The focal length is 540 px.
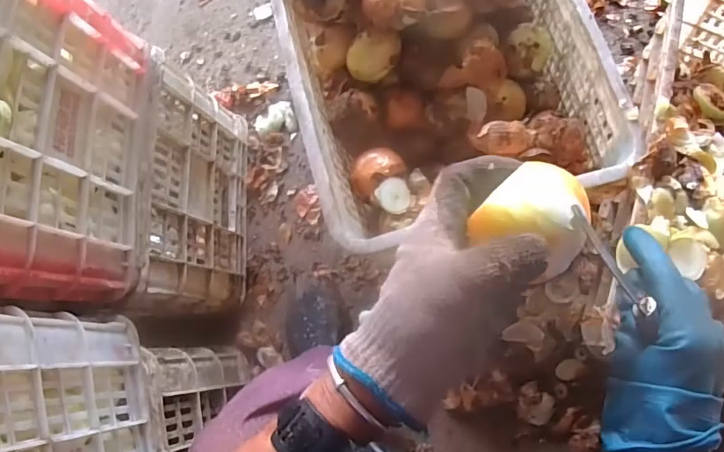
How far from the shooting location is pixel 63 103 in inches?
19.15

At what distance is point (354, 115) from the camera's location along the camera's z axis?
695 millimetres

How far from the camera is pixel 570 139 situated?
652mm

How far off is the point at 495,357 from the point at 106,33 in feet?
2.14

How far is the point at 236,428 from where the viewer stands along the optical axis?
0.37 metres

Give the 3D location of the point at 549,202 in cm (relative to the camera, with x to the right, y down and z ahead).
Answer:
(9.7, -1.4, 27.3)

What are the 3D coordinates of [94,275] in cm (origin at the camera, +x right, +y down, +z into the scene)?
(-28.6, 3.9, 52.2)

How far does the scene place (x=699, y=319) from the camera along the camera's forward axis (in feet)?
0.88

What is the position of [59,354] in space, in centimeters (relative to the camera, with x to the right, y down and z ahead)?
(-28.7, 10.2, 43.8)

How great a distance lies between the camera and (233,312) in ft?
2.71

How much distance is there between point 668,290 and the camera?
28.2 centimetres

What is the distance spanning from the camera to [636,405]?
0.28m

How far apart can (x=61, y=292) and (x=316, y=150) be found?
315 millimetres

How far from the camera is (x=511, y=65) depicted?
695 mm
